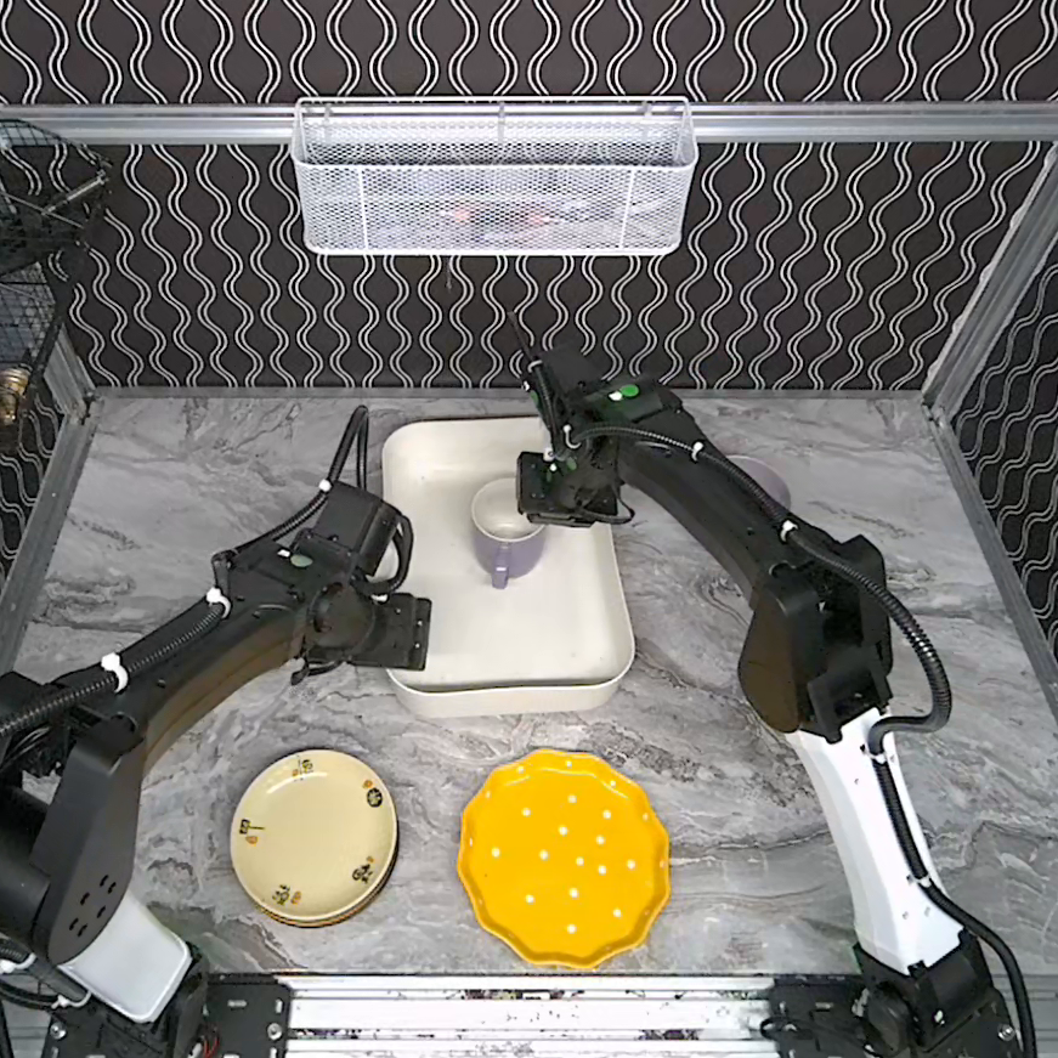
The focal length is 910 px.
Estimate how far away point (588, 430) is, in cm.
73.9
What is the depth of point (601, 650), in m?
0.988
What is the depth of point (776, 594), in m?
0.587
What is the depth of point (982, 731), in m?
0.933
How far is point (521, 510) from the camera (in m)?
0.896
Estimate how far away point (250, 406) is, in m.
1.215
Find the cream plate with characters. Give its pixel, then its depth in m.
(309, 810), 0.855 m
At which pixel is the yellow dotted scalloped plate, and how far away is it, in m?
(572, 827), 0.859 m
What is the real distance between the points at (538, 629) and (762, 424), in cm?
44.3
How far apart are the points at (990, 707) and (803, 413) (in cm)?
43.2
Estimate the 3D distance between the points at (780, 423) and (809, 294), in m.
0.168
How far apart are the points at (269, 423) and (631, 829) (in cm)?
67.3
